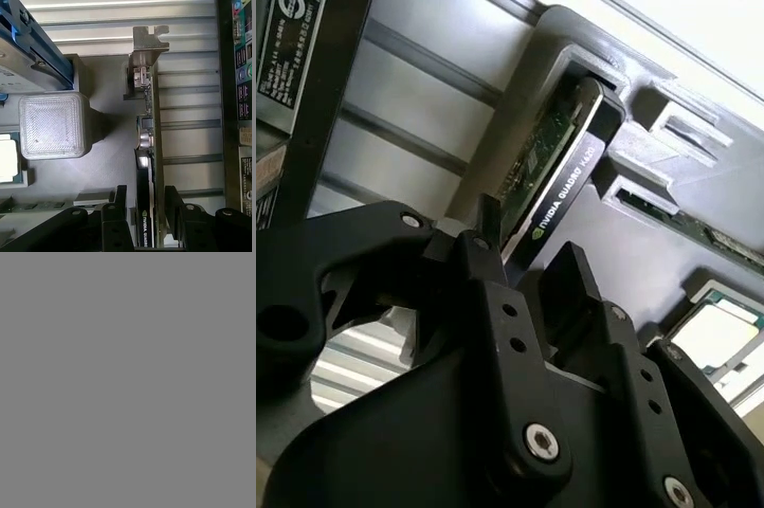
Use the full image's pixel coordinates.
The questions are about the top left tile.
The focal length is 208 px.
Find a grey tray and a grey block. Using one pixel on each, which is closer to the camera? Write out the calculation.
Grey tray: pixel (105, 162), depth ≈ 22.7 cm
Grey block: pixel (52, 126), depth ≈ 8.8 cm
Comparison: 8.8 < 22.7
Answer: grey block
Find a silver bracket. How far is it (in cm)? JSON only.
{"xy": [148, 44], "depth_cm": 11.0}
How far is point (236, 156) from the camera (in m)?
0.216
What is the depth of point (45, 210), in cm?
21.1
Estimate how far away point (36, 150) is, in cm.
8.8
